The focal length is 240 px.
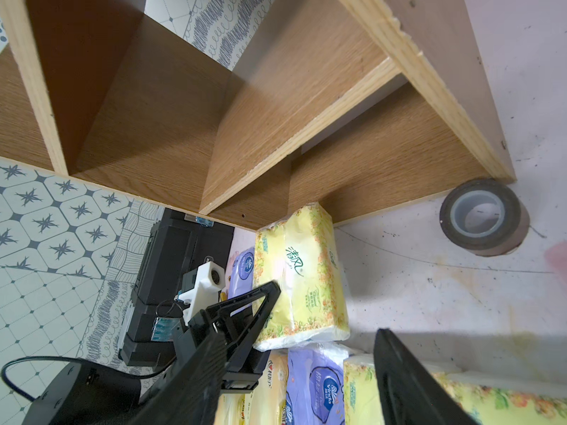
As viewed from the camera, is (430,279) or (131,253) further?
(131,253)

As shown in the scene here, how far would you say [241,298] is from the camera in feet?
0.873

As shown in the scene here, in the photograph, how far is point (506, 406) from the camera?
130 millimetres

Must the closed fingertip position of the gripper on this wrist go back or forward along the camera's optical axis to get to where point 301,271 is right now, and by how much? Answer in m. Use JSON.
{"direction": "forward", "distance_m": 0.146}

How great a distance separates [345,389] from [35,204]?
35.14 inches

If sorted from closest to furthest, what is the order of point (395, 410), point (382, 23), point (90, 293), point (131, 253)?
point (395, 410) < point (382, 23) < point (90, 293) < point (131, 253)

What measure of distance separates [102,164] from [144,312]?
1.196ft

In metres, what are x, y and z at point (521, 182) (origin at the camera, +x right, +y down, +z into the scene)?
(0.200, -0.023, 0.187)

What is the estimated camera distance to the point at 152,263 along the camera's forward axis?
57.1 cm

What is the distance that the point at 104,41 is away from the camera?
24.1 cm

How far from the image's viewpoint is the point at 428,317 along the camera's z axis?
0.721 ft

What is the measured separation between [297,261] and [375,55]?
183 mm

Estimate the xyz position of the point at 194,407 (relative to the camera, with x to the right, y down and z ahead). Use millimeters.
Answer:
(-27, 55, 75)

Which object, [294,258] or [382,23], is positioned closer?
[382,23]

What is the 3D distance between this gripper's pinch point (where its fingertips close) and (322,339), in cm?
13.8

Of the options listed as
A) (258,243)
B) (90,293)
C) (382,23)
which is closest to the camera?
(382,23)

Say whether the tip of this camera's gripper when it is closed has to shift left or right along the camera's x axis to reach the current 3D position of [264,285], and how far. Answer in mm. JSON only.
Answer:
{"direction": "left", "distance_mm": 26}

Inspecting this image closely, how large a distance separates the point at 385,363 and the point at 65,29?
247 mm

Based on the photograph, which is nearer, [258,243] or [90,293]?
[258,243]

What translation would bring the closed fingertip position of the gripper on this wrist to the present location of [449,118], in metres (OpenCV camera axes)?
(0.094, -0.102, 0.041)

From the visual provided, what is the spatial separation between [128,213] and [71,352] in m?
0.374

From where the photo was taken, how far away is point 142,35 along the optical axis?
1.160 feet

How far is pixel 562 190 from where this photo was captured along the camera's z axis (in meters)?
0.166

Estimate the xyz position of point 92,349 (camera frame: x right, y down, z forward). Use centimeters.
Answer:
(-48.4, 32.6, 64.2)

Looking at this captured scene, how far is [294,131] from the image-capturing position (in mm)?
170

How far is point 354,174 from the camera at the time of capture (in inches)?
12.63

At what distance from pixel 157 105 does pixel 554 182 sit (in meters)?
0.440
